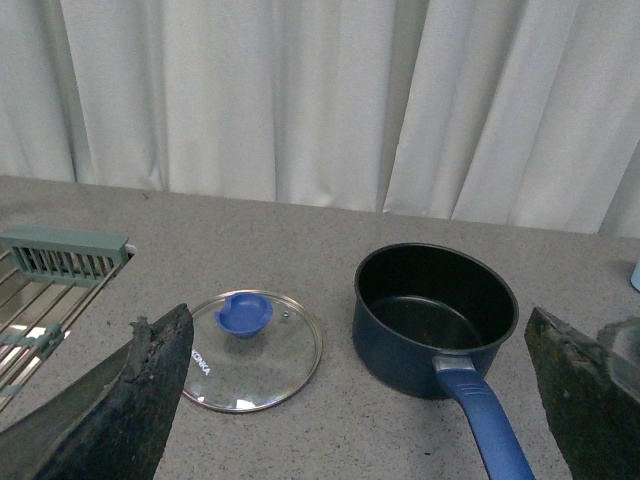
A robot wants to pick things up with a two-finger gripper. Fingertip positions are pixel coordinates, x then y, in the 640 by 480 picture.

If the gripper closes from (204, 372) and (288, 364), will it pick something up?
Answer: No

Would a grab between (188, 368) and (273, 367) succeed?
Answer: No

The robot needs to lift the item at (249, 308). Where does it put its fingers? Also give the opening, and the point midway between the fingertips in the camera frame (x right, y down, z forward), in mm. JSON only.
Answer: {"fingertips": [[206, 337], [282, 329]], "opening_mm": 81, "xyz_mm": [-81, 94, 431]}

